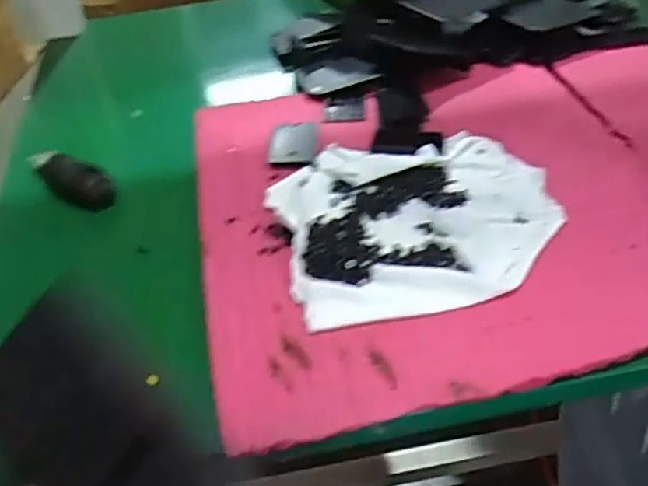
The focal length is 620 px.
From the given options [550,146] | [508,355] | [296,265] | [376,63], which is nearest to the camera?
[508,355]

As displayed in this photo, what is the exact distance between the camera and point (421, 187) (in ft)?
1.432

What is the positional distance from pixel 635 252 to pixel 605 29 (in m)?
0.279

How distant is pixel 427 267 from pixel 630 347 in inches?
4.51

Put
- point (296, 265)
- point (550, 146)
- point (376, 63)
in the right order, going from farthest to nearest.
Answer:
1. point (376, 63)
2. point (550, 146)
3. point (296, 265)

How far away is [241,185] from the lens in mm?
454

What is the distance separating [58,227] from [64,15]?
3.979 feet

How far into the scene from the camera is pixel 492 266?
0.380 meters

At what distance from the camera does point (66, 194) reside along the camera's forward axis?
1.520 ft

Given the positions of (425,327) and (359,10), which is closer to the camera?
(425,327)

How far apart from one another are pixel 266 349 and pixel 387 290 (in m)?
0.080

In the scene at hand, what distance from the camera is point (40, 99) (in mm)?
743

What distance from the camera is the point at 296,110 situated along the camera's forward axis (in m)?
0.531

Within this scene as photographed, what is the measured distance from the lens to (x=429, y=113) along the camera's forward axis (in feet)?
1.650

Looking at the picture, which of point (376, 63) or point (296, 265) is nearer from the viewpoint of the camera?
point (296, 265)

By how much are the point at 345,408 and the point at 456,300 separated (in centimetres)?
9.3

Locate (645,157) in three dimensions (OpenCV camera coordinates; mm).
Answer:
(229, -62, 456)

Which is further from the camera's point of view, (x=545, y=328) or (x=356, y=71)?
(x=356, y=71)

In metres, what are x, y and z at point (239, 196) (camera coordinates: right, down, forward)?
(-0.062, -0.034, 0.444)

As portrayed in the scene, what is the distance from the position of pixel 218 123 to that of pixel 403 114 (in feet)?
0.514

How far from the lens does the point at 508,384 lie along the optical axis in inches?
13.02

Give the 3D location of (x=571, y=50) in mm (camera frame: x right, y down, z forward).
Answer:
(219, -171, 560)

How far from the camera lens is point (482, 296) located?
14.45 inches
